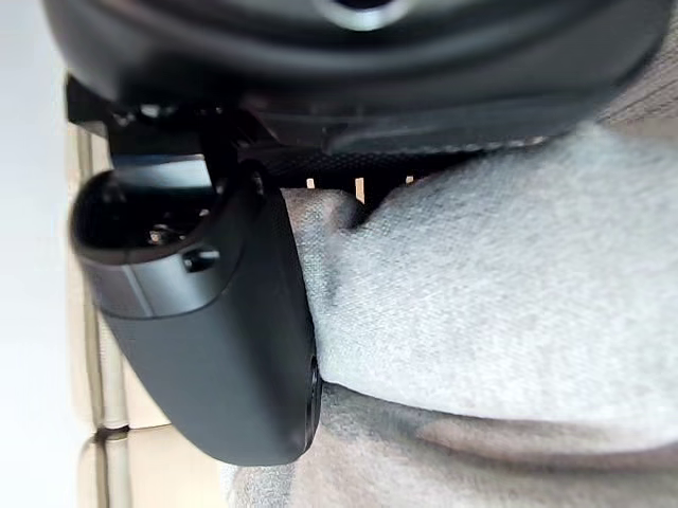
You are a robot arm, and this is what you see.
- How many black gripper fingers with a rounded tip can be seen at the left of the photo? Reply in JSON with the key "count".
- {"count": 1}
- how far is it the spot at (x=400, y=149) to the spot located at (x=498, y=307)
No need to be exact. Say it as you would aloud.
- four centimetres
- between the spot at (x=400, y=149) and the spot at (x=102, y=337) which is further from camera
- the spot at (x=102, y=337)
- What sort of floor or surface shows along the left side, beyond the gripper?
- Beige, tile-like panels with seams
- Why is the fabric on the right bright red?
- It isn't red; it's light grey.
